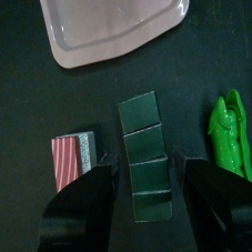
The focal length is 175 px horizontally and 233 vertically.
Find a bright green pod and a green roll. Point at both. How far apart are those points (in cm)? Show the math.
Bright green pod: pixel (230, 133), depth: about 16.1 cm
Green roll: pixel (143, 155), depth: about 16.1 cm
Offset in the image plane: about 8.2 cm
Depth offset = 16.1 - 16.1 = 0.0 cm
Distance = sqrt(offset in the image plane^2 + depth offset^2) = sqrt(8.2^2 + 0.0^2) = 8.2 cm
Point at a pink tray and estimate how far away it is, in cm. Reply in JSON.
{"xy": [108, 29], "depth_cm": 18.3}
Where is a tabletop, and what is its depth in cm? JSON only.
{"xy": [29, 118], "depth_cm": 19.9}
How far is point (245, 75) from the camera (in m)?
0.18
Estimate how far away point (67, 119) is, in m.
0.20
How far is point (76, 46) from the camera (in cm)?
18.6
